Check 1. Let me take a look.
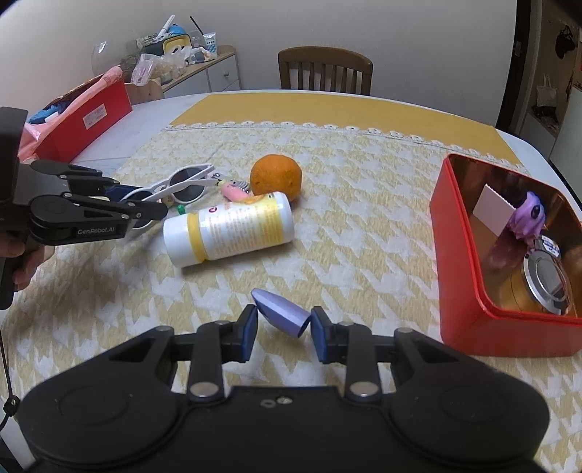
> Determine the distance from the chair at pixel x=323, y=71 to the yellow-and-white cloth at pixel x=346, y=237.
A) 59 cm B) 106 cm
B) 106 cm
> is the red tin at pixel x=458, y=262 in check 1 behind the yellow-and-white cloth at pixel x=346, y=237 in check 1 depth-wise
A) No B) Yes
A) No
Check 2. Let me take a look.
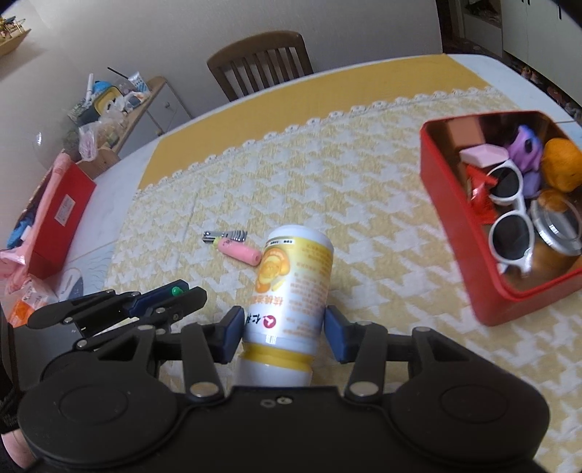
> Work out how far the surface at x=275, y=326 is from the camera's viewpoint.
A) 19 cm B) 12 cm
B) 12 cm
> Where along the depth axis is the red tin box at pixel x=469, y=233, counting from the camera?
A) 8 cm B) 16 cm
B) 16 cm
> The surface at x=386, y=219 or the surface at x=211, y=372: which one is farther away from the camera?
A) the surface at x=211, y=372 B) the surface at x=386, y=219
B) the surface at x=386, y=219
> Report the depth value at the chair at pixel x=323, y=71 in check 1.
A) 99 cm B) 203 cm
A) 99 cm
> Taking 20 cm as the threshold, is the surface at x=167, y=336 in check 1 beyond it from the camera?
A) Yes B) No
B) No
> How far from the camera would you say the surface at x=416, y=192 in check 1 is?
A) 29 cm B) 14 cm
A) 29 cm
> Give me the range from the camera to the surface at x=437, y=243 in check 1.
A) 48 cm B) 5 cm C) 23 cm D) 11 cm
C) 23 cm
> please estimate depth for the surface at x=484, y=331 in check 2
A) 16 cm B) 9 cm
A) 16 cm
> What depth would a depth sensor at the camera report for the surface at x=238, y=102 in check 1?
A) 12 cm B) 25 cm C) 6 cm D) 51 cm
D) 51 cm
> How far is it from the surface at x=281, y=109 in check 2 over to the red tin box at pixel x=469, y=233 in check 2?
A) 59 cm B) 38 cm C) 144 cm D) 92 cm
B) 38 cm
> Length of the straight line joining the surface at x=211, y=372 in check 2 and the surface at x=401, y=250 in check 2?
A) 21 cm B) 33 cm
A) 21 cm
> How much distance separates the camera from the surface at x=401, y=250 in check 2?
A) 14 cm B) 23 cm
B) 23 cm
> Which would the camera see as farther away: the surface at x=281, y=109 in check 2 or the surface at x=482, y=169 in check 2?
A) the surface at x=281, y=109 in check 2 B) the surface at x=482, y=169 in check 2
A) the surface at x=281, y=109 in check 2
